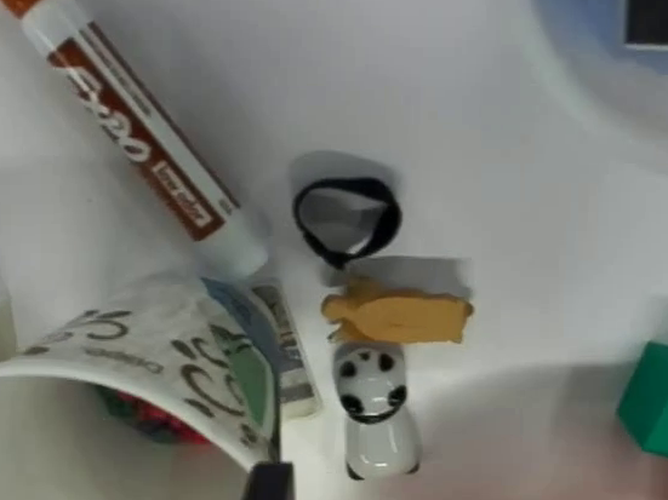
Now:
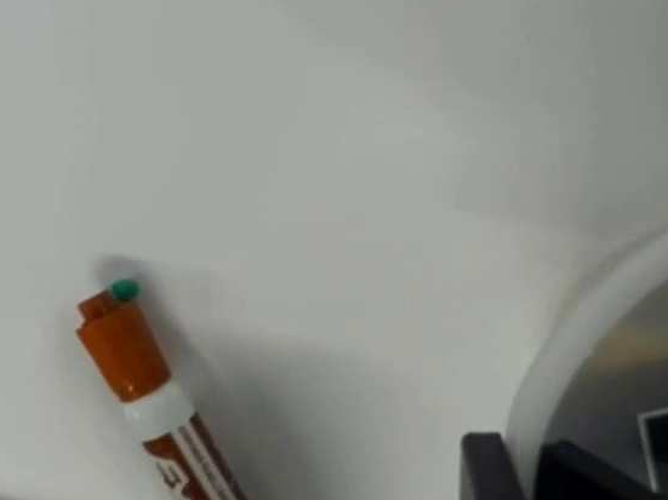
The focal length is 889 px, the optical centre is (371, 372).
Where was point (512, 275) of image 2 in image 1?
out of view
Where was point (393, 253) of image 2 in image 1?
out of view
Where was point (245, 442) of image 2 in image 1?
[150, 54]
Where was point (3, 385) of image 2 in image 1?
out of view
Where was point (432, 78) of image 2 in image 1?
out of view
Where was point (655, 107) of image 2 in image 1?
out of view
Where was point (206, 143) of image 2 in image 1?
out of view
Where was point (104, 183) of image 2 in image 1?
out of view
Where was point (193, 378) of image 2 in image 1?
out of view
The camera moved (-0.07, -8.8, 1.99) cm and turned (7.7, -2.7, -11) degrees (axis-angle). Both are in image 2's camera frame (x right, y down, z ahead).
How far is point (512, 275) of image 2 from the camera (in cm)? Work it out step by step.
Match in image 1: out of view, so can't triangulate
Depth ≈ 23.3 cm
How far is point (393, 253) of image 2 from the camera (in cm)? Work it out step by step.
Match in image 1: out of view, so can't triangulate
Depth ≈ 23.4 cm
